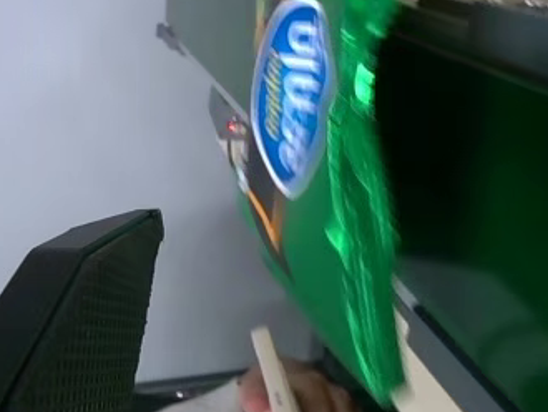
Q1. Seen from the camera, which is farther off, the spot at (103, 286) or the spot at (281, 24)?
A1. The spot at (281, 24).

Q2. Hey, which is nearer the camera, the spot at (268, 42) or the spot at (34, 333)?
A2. The spot at (34, 333).

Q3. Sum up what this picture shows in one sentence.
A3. A blurry close-up shows a glossy green package with a blue oval logo, with a black gripper finger to the left and a hand at the bottom.

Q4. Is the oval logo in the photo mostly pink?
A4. No, it's blue.

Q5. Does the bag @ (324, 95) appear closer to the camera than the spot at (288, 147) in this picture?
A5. Yep.

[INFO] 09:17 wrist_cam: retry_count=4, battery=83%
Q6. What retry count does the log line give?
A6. 4

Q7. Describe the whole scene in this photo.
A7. A shiny green package with a blue oval logo hangs across the view in front of a pale grey surface. A black textured gripper finger juts in from the left, and part of a person's hand is visible near the bottom beside a pale stick-like object. The picture is somewhat blurry, and the right side is dark green and shadowy.

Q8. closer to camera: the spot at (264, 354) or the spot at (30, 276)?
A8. The spot at (30, 276).

